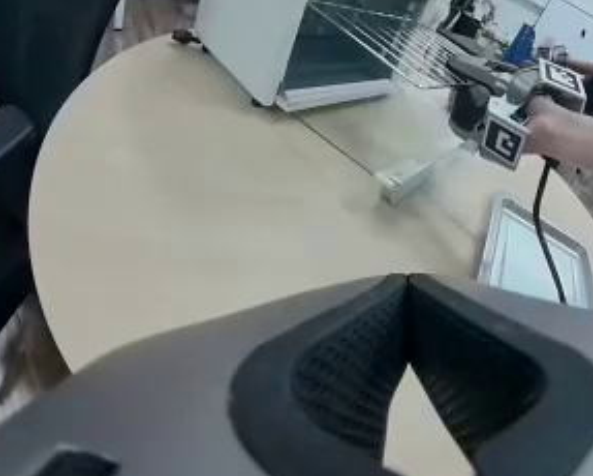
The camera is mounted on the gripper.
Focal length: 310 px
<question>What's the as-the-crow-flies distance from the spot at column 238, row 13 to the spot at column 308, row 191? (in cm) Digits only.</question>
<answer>28.7</answer>
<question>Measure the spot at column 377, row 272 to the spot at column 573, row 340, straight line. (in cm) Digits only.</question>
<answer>28.6</answer>
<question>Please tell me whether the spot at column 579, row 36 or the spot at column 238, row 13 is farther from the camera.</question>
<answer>spot at column 579, row 36</answer>
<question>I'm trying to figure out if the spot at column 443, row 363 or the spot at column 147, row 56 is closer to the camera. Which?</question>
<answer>spot at column 443, row 363</answer>
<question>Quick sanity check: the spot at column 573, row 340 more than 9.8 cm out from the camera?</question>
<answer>No.</answer>
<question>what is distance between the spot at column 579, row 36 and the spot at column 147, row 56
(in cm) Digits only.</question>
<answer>489.3</answer>
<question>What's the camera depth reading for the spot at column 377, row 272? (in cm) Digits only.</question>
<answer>34.2</answer>
